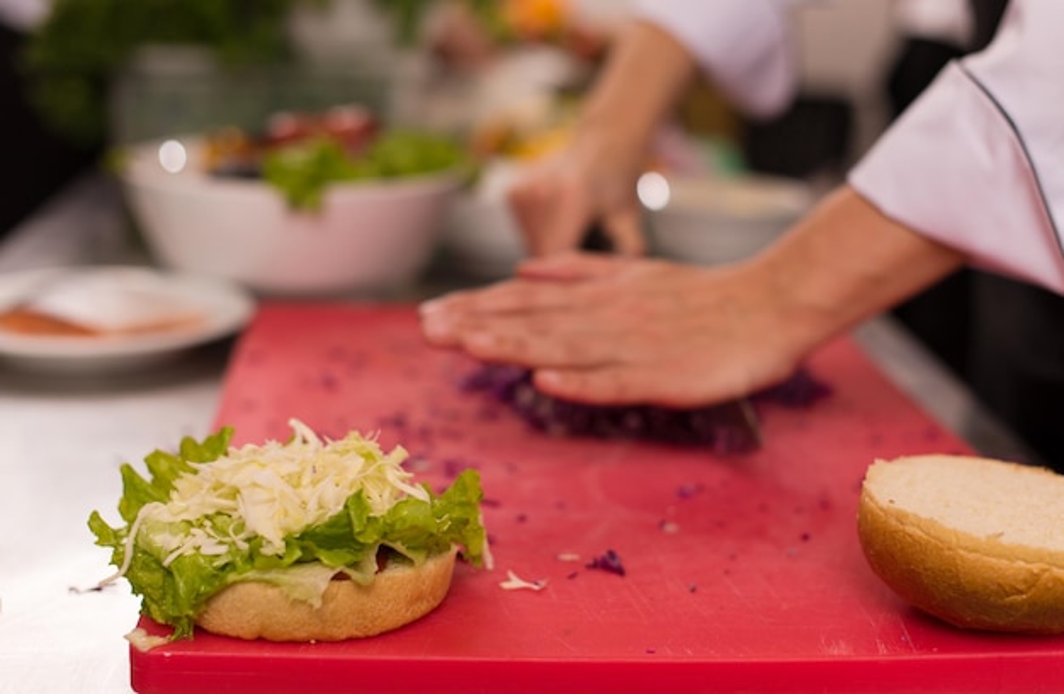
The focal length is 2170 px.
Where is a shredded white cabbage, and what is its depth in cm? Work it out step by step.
Position in the image: (277, 492)
Edges: (131, 529), (407, 455)
Span in the image = sqrt((407 - 131)^2 + (529 - 455)^2) = 286 px
Physical span: about 12.1 cm
Distance = focal length * physical span / span in the image = 2170 * 12.1 / 286 = 91.8 cm
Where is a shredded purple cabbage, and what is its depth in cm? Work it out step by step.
Position in the image: (638, 415)
Edges: (461, 385), (825, 395)
Span in the image = sqrt((825 - 461)^2 + (395 - 385)^2) = 364 px
Physical span: about 20.2 cm
Distance = focal length * physical span / span in the image = 2170 * 20.2 / 364 = 120.4 cm
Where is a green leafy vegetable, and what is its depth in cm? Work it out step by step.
Position in the image: (316, 538)
Edges: (96, 534), (480, 500)
Span in the image = sqrt((480 - 96)^2 + (534 - 500)^2) = 386 px
Physical span: about 16.2 cm
Distance = focal length * physical span / span in the image = 2170 * 16.2 / 386 = 91.1 cm
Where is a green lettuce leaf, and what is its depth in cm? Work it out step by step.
Position in the image: (299, 551)
Edges: (99, 545), (483, 528)
Span in the image = sqrt((483 - 99)^2 + (545 - 528)^2) = 384 px
Physical span: about 16.0 cm
Distance = focal length * physical span / span in the image = 2170 * 16.0 / 384 = 90.4 cm
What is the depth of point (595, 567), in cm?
100.8
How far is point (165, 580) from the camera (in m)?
0.90
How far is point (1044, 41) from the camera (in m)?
1.06
